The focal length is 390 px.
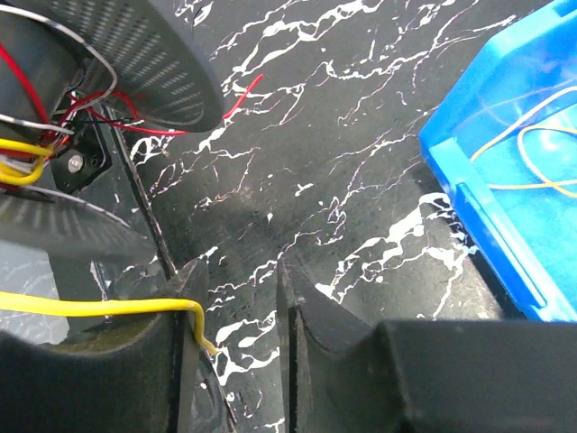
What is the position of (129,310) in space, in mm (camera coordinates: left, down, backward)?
(36, 21, -85)

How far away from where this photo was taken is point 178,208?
34.8 centimetres

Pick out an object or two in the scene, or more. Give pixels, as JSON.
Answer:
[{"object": "short red strand", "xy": [242, 95]}]

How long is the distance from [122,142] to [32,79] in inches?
11.10

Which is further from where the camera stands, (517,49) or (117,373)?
(517,49)

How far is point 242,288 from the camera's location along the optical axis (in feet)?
1.019

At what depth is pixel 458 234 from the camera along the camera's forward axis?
0.270 meters

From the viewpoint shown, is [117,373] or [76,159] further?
[76,159]

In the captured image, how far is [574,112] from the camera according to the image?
0.262m

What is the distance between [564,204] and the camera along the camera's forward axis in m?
0.252

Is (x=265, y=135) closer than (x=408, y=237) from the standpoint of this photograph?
No

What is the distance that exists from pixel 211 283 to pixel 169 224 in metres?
0.071

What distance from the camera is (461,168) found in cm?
22.6

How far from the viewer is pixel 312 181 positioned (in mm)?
313

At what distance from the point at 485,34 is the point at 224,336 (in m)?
0.301

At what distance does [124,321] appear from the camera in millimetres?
82

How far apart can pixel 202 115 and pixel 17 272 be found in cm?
36.2

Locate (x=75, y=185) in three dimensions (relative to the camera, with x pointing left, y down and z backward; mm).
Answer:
(226, -33, -397)
